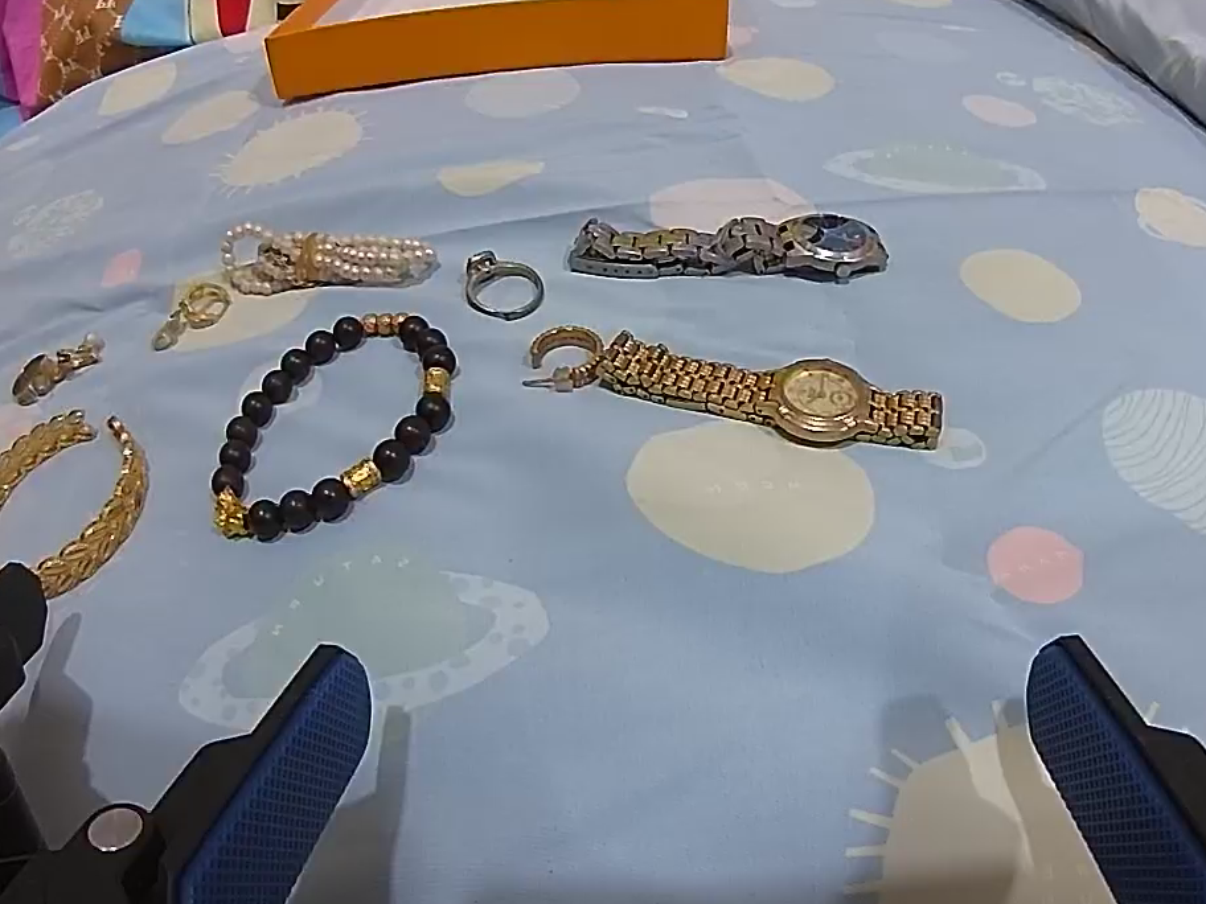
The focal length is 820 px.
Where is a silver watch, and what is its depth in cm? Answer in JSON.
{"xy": [816, 245], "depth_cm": 21.4}
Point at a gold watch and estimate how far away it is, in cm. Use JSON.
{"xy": [816, 401], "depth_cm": 17.6}
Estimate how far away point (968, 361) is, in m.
0.192
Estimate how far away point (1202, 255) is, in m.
0.227
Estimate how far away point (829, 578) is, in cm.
14.9
